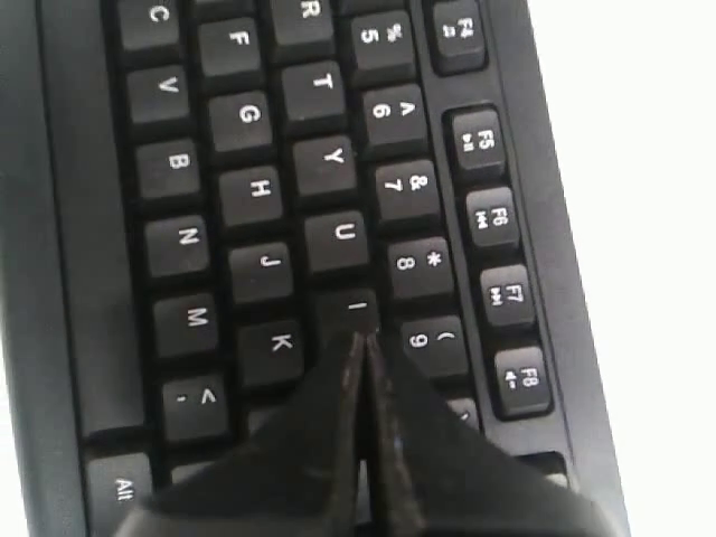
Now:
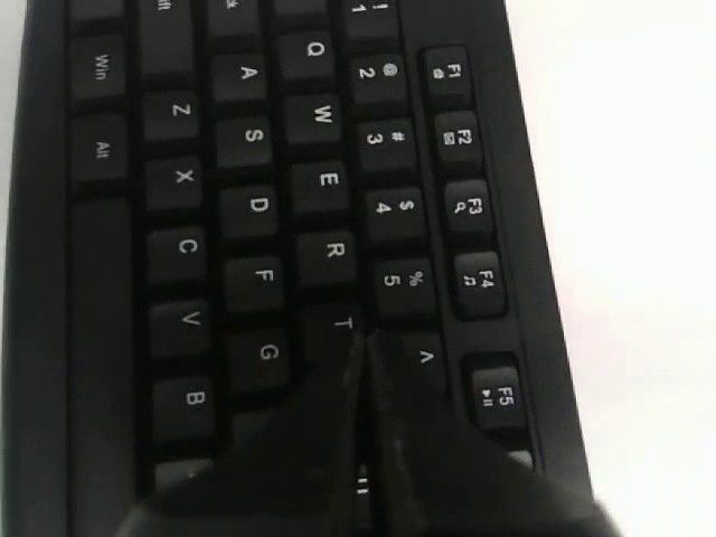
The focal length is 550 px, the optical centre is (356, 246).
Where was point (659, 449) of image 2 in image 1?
[640, 205]
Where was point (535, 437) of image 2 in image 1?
[516, 180]
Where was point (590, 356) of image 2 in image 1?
[570, 122]
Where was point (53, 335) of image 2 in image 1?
[33, 113]
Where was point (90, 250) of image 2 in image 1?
[62, 27]
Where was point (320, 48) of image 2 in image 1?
out of view
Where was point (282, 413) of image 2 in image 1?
on the gripper
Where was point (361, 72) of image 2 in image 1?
out of view
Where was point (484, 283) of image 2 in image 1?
[463, 35]
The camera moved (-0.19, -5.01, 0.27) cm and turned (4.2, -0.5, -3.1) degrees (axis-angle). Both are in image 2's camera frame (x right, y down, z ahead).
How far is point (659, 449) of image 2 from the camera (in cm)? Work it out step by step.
Same point in image 1: (640, 205)
Lens distortion: small
Without the rotation = (640, 205) rotated by (-4.2, 0.5, 3.1) degrees = (646, 261)
Disparity in y = 261 - 449 = -188 px
Pixels from centre = 261 - 246 = 15 px
Depth = (focal length * move down - pixels from centre * move ahead) / disparity = (550 * (-5.01) - 15 * 0.27) / (-188) = (-2755.5 - 4.05) / (-188) = -2759.55 / (-188) = 14.7 cm
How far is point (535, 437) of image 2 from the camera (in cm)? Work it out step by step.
Same point in image 1: (516, 180)
Lens distortion: small
Without the rotation = (516, 180) rotated by (-4.2, 0.5, 3.1) degrees = (523, 229)
Disparity in y = 229 - 437 = -208 px
Pixels from centre = 229 - 246 = -17 px
Depth = (focal length * move down - pixels from centre * move ahead) / disparity = (550 * (-5.01) - (-17) * 0.27) / (-208) = (-2755.5 - (-4.59)) / (-208) = -2750.91 / (-208) = 13.2 cm
